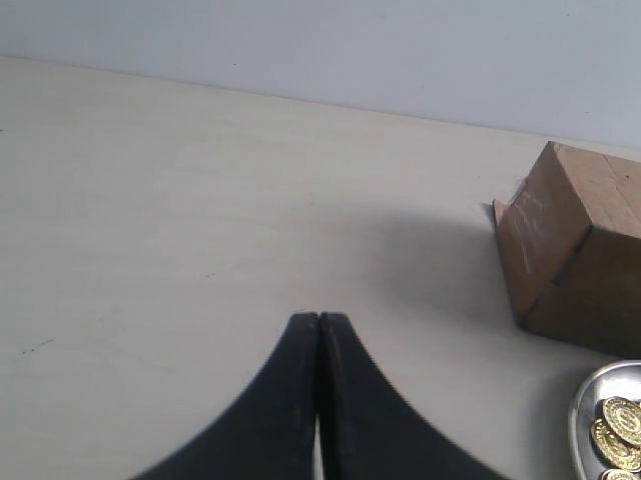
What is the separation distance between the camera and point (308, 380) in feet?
0.281

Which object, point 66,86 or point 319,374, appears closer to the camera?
point 319,374

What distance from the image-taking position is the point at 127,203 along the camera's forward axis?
428mm

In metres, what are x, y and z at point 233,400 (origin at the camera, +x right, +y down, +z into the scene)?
(-0.050, 0.108, 0.294)

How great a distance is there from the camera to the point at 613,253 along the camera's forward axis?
0.333m

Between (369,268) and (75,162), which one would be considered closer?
(369,268)

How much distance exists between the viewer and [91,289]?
343mm

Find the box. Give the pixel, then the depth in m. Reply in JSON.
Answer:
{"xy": [576, 249], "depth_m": 0.337}

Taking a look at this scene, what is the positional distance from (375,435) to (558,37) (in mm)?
706

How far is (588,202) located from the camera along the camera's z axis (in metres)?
0.350

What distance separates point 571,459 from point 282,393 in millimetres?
300

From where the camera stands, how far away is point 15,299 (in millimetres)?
325

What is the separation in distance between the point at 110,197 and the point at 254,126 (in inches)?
8.38

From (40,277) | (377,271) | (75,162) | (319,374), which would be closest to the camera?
(319,374)

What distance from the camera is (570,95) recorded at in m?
0.700

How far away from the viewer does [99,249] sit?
0.376 m

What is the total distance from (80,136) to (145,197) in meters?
0.126

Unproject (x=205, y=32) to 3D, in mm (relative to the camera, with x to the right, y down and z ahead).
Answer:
(-142, -233, 623)
